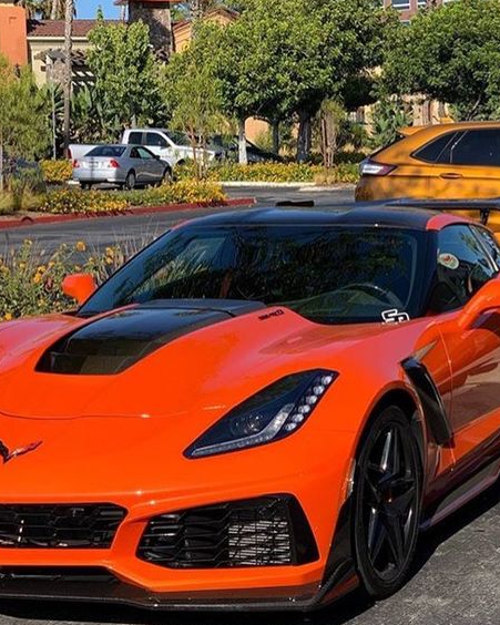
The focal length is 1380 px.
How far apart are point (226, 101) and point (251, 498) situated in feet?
153

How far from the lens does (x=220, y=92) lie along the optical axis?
41891 mm

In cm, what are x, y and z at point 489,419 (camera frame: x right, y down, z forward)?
(98, 44, 569)

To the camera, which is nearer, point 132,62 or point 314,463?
point 314,463

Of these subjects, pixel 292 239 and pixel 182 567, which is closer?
pixel 182 567

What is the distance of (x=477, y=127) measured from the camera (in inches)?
577

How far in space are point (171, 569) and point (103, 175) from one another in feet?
121

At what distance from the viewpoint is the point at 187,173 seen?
4368 cm

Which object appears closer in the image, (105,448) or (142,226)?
(105,448)

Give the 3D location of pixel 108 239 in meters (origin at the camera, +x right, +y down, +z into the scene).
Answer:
(-2.19, -1.12, 21.28)

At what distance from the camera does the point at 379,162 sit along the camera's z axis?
15.0 meters

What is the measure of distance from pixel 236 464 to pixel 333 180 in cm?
4000

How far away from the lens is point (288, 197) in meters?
36.6

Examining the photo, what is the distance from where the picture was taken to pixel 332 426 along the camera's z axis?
437cm

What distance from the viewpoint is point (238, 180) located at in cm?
4650

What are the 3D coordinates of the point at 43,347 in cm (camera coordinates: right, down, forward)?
(-75, 13, 502)

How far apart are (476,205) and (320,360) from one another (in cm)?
274

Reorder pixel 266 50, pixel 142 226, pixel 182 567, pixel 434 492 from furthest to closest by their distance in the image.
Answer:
pixel 266 50 → pixel 142 226 → pixel 434 492 → pixel 182 567

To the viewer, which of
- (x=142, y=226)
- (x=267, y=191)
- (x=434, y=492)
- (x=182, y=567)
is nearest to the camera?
(x=182, y=567)

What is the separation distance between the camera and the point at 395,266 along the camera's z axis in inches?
222

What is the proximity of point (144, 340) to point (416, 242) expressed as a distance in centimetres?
143

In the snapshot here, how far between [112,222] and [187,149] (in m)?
22.1

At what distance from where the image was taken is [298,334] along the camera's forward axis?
4.97 metres
